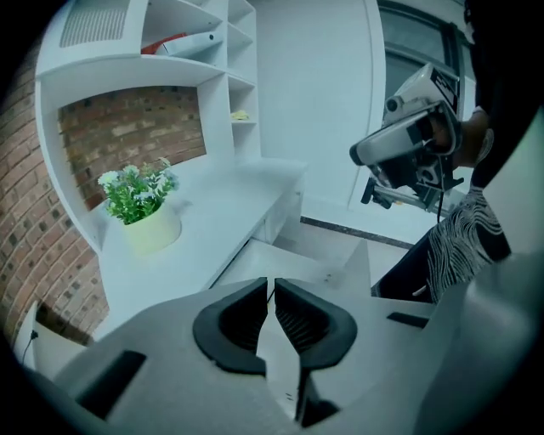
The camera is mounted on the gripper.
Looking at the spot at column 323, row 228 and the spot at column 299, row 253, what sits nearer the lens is the spot at column 299, row 253.
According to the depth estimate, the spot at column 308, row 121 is 0.847 metres from the camera.
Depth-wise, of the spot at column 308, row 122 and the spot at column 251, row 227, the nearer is the spot at column 251, row 227.
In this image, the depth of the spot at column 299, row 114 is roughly 0.836 metres.
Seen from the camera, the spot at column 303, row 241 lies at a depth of 1.223 metres.
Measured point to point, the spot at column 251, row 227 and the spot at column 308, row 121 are 0.985 metres apart.
